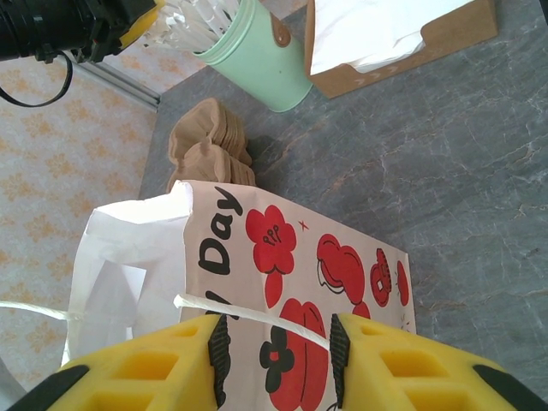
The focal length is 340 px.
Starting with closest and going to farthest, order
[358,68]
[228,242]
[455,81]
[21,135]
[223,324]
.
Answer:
[223,324] → [228,242] → [455,81] → [358,68] → [21,135]

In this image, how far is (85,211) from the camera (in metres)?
0.772

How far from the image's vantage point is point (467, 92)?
1.129 ft

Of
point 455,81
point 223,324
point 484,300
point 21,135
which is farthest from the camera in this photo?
point 21,135

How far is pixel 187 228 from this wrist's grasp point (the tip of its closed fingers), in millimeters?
66

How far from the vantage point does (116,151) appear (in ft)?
2.767

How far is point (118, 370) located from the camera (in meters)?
0.063

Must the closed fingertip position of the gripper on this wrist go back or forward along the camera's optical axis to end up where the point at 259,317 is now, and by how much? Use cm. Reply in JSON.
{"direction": "forward", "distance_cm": 4.2}

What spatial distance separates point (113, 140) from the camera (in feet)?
2.759

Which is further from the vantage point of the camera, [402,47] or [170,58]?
[170,58]

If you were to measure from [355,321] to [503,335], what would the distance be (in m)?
0.261

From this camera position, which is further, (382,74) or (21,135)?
(21,135)

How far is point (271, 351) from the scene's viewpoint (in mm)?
161

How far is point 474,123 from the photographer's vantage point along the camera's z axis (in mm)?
331

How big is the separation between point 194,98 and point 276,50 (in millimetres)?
349

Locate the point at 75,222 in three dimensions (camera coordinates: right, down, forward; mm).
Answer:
(-458, 44, 754)

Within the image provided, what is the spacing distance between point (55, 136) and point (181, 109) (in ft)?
0.943

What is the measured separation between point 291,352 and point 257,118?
457mm

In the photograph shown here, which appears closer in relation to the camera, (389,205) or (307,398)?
(307,398)

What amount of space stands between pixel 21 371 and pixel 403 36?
867 mm

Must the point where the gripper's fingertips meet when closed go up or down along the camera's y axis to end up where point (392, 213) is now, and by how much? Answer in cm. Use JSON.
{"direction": "up", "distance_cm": 2.3}

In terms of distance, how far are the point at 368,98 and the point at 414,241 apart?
0.640 feet

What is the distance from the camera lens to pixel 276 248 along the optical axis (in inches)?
7.25

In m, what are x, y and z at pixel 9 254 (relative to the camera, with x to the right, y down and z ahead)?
(-0.530, 0.103, 0.657)

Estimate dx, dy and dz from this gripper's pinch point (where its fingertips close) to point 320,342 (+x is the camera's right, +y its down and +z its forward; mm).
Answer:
(18, 25, 50)

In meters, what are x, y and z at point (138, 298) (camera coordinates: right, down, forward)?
(-0.103, 0.071, 0.246)

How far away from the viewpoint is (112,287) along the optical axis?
0.231 metres
